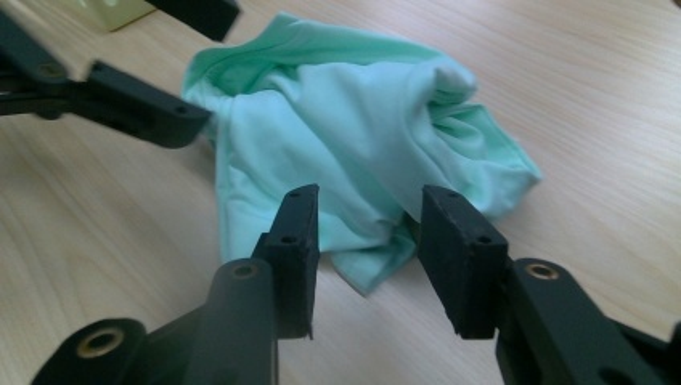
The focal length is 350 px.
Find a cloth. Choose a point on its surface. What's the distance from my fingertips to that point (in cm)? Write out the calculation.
Where the fingertips would meet: at (367, 212), depth ~ 11.2 cm
Cloth: at (354, 121), depth ~ 11.9 cm
Forward = object depth - fingertip depth = 11.9 - 11.2 = 0.7 cm
Right of the fingertips ~ -0.4 cm
Down from the fingertips ~ -3.1 cm
Total distance = sqrt(forward**2 + right**2 + down**2) = sqrt(0.7**2 + (-0.4)**2 + (-3.1)**2) = 3.2 cm
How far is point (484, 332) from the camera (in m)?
0.07
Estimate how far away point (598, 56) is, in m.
0.24
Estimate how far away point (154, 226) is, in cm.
17.3
